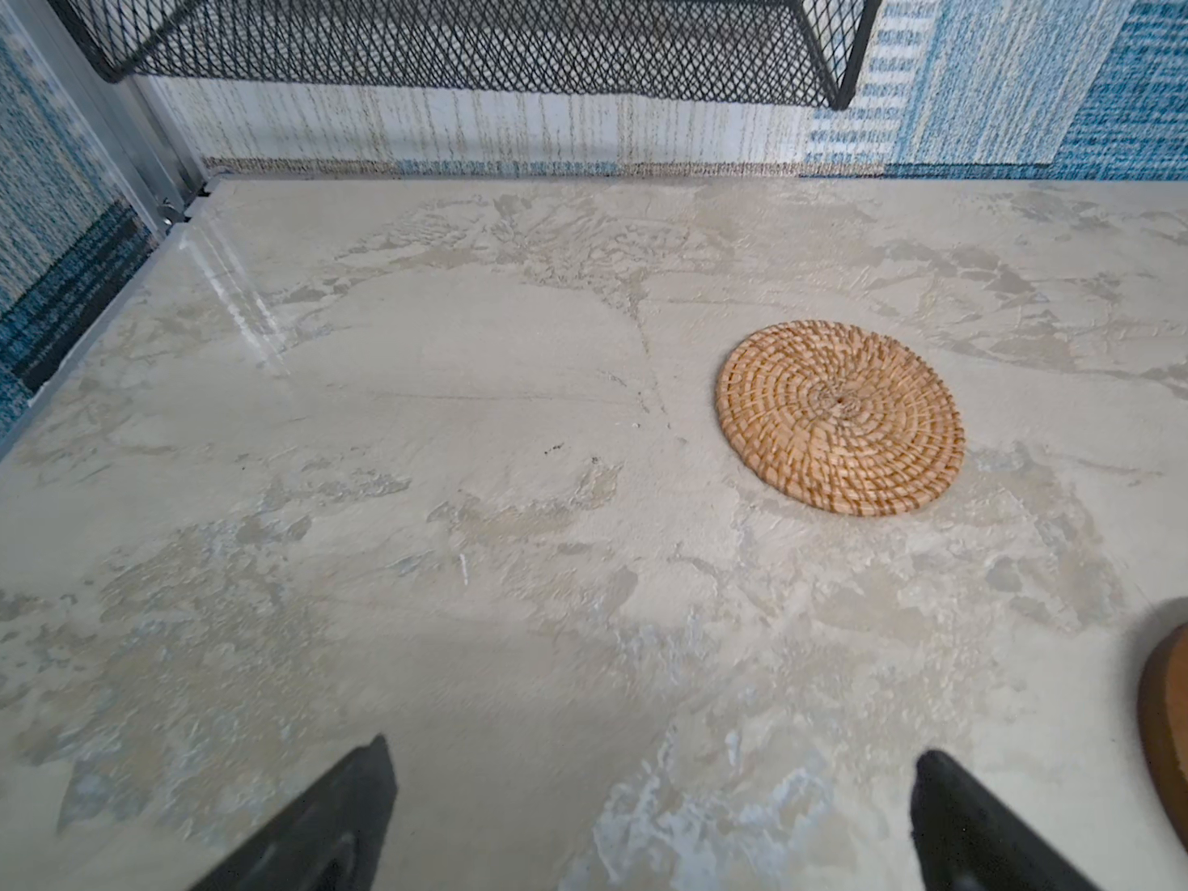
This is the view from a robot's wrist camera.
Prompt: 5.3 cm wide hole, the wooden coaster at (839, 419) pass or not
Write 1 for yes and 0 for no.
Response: 0

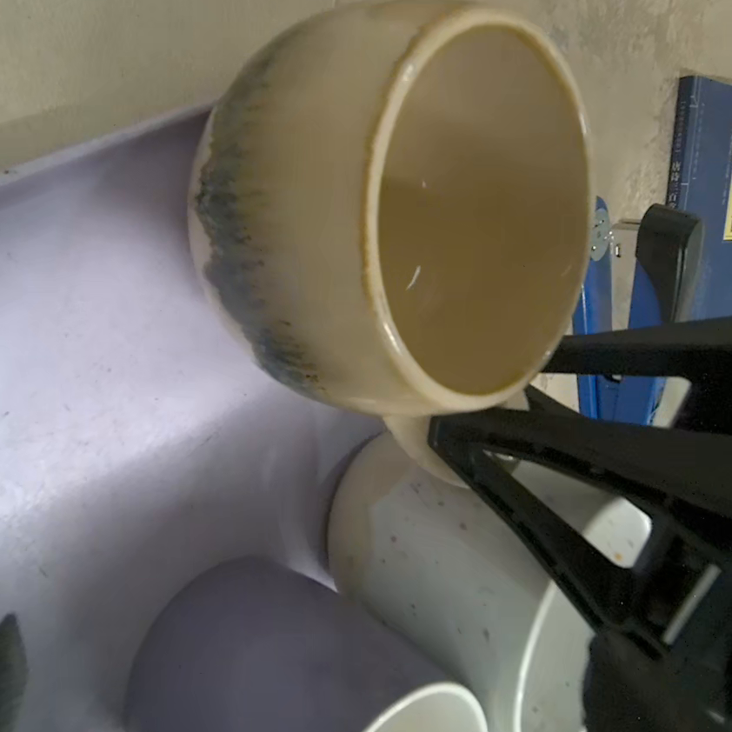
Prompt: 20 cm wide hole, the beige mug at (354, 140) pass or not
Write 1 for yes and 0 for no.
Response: 1

